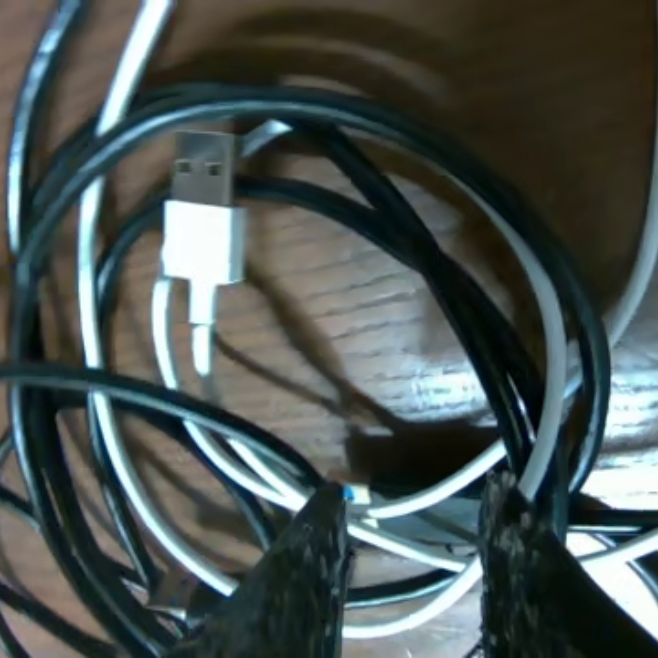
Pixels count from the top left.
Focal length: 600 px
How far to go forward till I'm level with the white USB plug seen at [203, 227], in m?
0.033 metres
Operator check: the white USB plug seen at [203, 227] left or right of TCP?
Left
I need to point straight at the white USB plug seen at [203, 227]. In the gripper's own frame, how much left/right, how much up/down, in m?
0.036 metres left; 0.043 metres up
